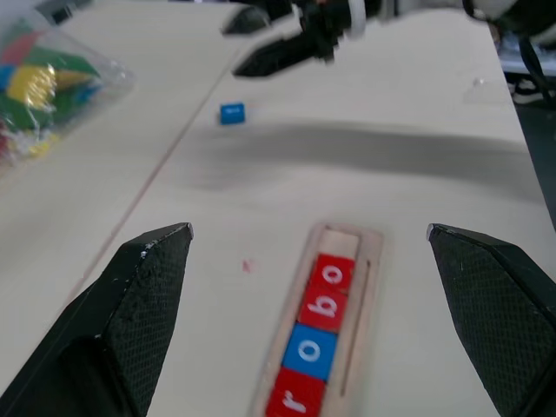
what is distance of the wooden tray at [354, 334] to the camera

235 millimetres or so.

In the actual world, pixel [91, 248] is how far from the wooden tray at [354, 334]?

Roughly 225 millimetres in a straight line.

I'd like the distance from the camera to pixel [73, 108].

387 millimetres, roughly.

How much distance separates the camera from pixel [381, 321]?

Depth: 243 millimetres.

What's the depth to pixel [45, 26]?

Approximately 432 millimetres.

